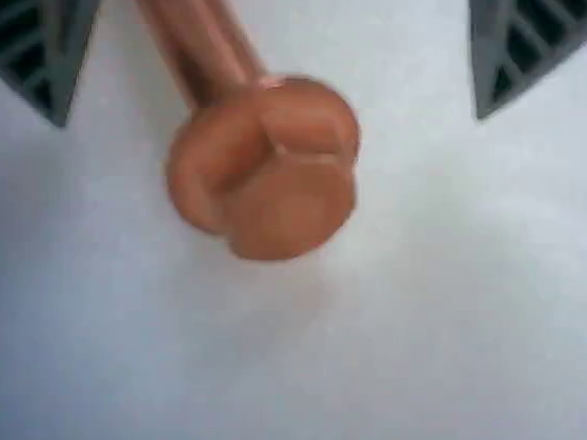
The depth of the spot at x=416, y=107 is 13 cm.
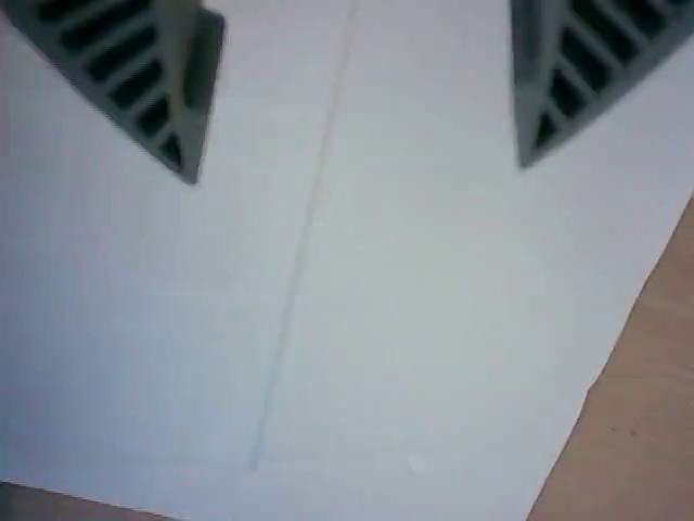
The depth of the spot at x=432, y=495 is 33 cm.
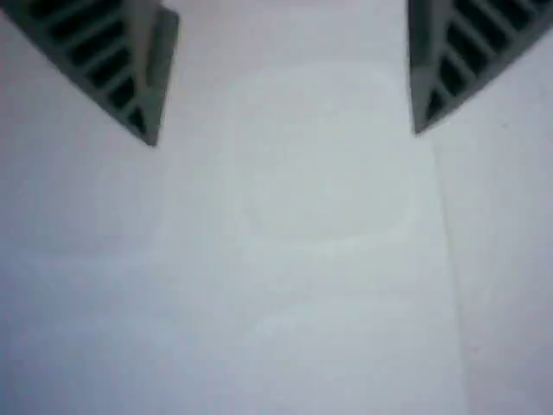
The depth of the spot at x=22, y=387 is 26 cm.
